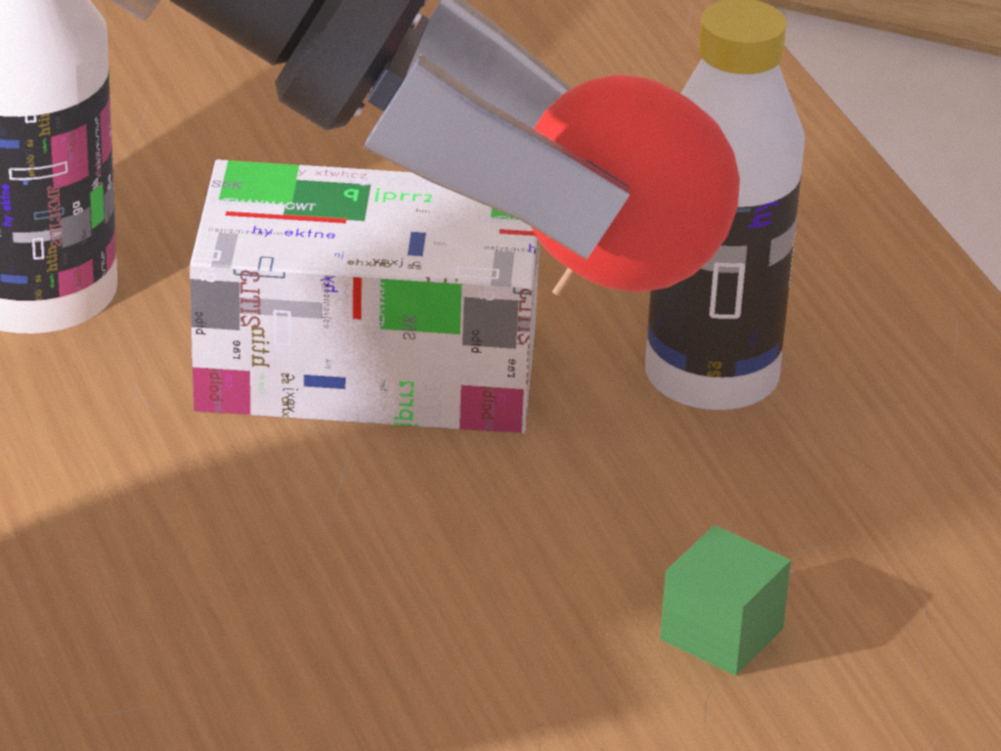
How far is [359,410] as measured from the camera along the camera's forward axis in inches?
48.50

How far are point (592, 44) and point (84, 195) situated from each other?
29.6cm

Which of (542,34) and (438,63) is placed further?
(542,34)

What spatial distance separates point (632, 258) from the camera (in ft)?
3.198

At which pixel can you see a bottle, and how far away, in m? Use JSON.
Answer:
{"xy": [747, 279], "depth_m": 1.216}

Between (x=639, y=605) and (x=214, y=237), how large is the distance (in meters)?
0.206

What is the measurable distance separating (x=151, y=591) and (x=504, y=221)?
0.192 m

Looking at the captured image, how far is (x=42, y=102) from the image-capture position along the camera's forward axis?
3.984 feet

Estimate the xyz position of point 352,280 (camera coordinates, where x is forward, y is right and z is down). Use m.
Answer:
(1.197, -0.053, -0.034)

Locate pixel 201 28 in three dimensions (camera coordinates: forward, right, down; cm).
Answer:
(145.7, -13.0, -15.1)

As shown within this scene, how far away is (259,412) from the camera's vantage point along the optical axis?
1235 mm

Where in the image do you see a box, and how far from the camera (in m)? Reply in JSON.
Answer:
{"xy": [360, 300], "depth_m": 1.202}

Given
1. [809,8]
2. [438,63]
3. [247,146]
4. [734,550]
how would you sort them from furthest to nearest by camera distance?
[809,8], [247,146], [734,550], [438,63]

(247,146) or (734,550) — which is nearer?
(734,550)

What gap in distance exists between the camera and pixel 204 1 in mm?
972

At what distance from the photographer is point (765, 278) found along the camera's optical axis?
1219mm

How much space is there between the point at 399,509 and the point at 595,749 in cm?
13.9

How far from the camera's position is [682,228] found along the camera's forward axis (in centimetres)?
97.3

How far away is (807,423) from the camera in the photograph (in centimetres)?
124.5
